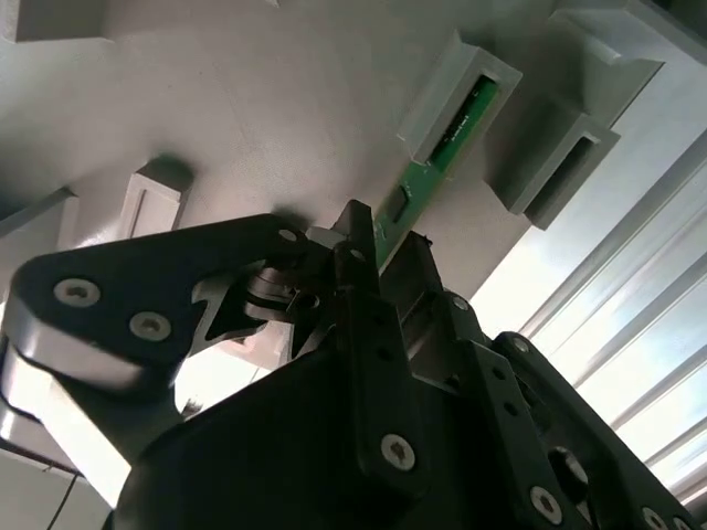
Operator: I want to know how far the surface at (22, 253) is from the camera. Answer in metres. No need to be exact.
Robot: 0.15
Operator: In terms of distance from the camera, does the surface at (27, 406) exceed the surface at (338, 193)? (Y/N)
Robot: N.
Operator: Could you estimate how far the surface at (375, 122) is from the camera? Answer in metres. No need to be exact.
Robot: 0.15
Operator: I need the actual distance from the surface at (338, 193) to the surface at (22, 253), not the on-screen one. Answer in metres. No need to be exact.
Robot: 0.11
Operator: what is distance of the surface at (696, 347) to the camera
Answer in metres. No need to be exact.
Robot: 0.20
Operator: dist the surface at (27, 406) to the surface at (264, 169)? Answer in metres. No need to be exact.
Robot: 0.10
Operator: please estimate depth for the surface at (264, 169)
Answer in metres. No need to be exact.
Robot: 0.16
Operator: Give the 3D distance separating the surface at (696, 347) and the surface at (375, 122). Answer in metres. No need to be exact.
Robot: 0.18
